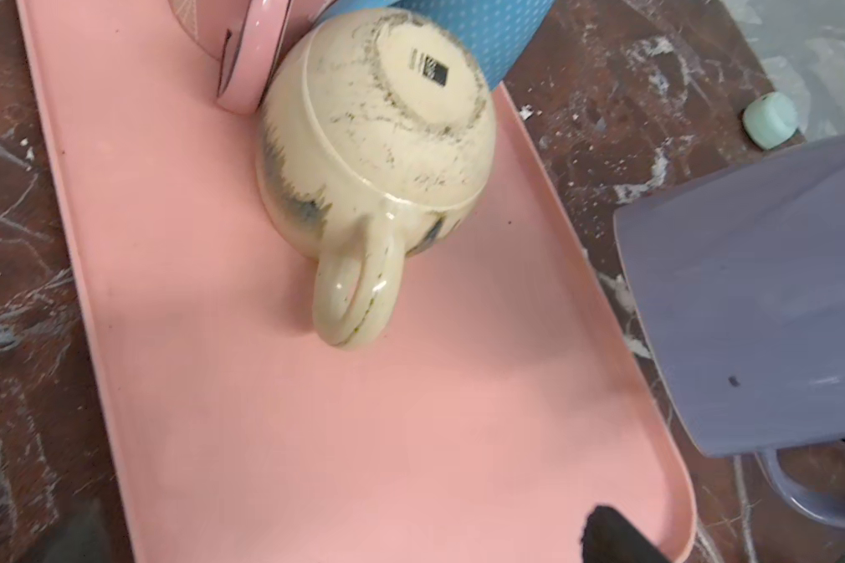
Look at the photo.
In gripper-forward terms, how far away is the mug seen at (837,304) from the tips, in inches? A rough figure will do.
3
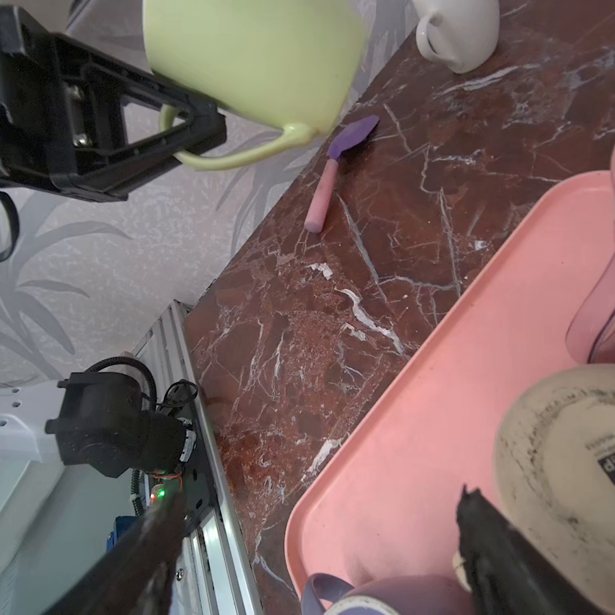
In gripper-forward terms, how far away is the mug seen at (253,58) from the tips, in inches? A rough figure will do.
6
